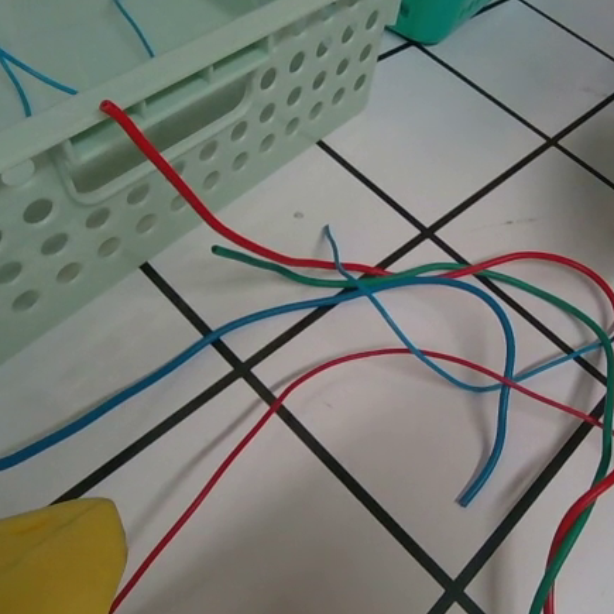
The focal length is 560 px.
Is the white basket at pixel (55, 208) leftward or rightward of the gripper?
Left

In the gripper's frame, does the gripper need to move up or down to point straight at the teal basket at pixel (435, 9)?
Up

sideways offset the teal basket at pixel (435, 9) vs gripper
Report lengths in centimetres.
2.1 centimetres to the right

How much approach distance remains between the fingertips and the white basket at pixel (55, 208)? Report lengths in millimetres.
Approximately 83 millimetres

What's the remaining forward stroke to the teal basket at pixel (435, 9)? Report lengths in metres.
Approximately 0.264 metres

